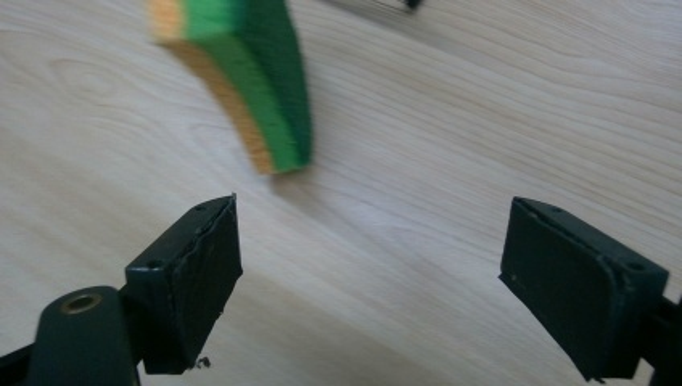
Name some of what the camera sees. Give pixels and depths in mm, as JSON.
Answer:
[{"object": "sponge", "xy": [258, 81], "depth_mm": 107}]

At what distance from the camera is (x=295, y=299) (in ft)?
0.518

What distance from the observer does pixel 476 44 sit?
19.0cm

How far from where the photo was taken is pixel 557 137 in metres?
0.172

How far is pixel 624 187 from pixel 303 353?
168mm

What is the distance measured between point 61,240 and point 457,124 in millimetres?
206

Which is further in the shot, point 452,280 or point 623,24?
point 623,24

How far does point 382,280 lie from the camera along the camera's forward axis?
0.158 meters

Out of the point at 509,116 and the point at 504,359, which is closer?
the point at 504,359

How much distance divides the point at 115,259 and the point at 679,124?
28.3 centimetres

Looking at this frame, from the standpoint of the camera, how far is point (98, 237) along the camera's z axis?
0.171 m

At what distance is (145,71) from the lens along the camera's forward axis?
19.7cm

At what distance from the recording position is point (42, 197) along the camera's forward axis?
0.179 m

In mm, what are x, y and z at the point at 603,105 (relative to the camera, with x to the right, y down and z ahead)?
(134, -44, 176)

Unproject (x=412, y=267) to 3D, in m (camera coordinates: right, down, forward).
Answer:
(0.033, 0.034, 0.159)

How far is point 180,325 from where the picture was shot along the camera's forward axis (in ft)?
0.220

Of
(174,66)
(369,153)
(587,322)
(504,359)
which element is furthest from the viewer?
(174,66)

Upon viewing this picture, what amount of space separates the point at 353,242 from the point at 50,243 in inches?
5.87
